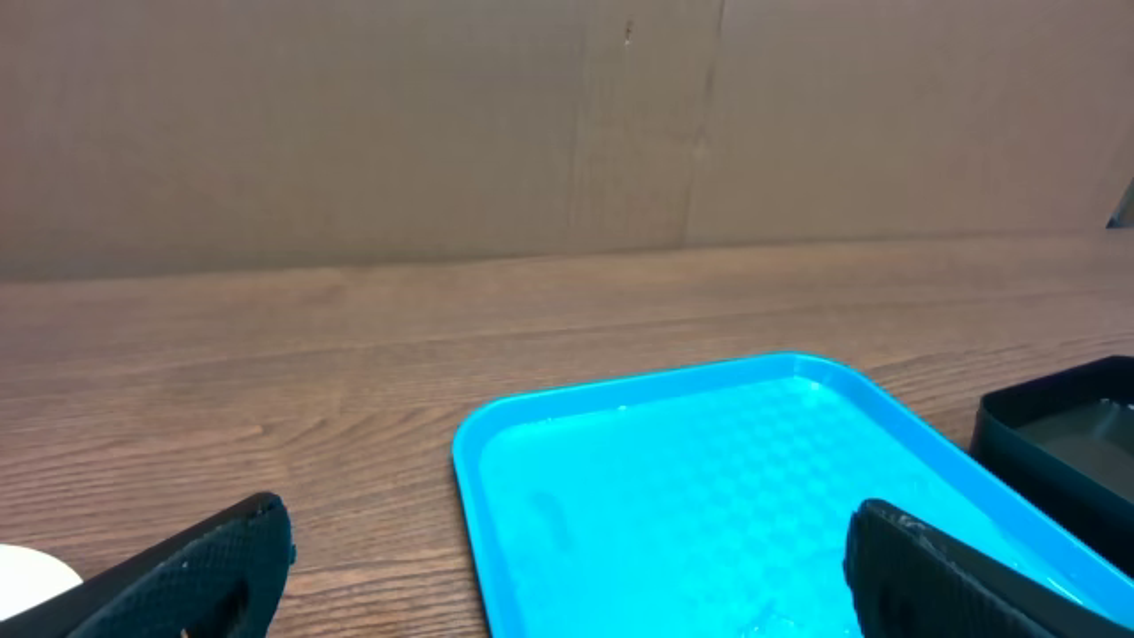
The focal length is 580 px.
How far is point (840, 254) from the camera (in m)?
0.69
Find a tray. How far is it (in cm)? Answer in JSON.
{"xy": [711, 463], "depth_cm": 35.7}
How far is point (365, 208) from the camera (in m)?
0.57
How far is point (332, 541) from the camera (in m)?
0.30
